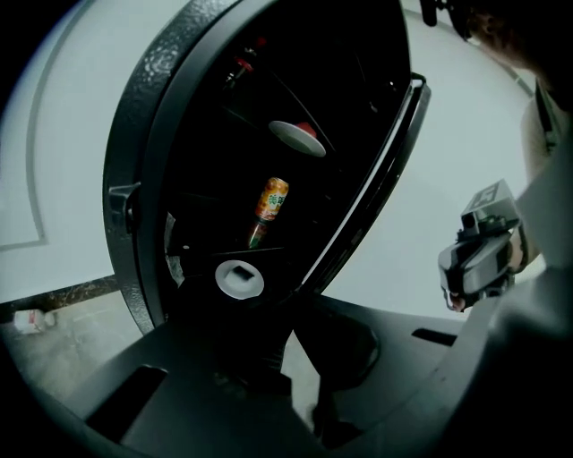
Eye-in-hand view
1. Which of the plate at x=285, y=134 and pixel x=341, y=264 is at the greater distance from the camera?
pixel x=341, y=264
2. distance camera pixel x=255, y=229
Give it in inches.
about 14.3 in
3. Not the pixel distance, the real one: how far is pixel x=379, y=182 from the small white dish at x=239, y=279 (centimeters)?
about 46.6 cm
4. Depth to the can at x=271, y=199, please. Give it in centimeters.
about 32.8 cm
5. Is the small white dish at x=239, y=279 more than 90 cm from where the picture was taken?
nope
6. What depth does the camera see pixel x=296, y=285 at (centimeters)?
about 38.8 cm
